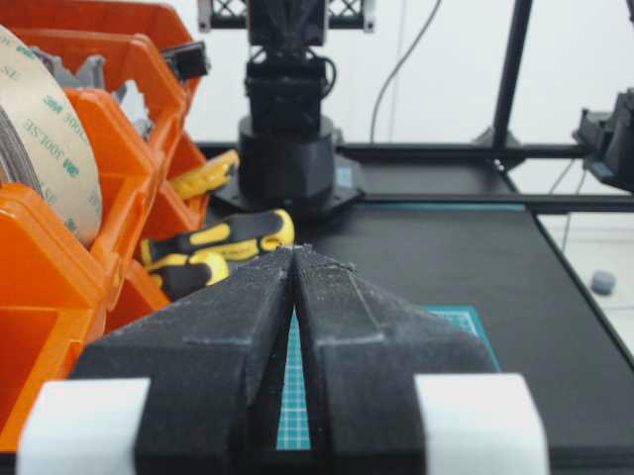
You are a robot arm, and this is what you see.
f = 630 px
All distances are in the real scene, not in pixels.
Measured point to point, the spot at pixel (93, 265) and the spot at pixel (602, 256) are 213 cm apart.
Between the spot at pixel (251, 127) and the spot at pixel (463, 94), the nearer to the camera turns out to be the spot at pixel (251, 127).
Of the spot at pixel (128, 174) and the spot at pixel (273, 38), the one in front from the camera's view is the spot at pixel (128, 174).
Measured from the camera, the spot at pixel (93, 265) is 22 cm away.
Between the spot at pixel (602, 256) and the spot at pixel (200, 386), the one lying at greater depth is the spot at pixel (602, 256).
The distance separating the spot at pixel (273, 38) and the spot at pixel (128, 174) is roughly 40 cm.
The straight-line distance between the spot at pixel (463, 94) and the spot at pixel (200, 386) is 212 cm.
